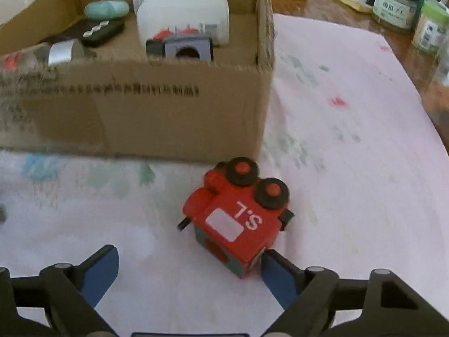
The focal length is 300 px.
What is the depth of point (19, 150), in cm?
21.2
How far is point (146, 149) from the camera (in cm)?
18.9
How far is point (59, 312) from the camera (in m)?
0.07
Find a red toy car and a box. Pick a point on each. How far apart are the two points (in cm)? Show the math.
Red toy car: pixel (239, 212), depth: about 14.8 cm
Box: pixel (122, 101), depth: about 15.9 cm
Offset in the image plane: about 8.6 cm
Depth offset = 15.9 - 14.8 = 1.1 cm
Distance = sqrt(offset in the image plane^2 + depth offset^2) = sqrt(8.6^2 + 1.1^2) = 8.7 cm
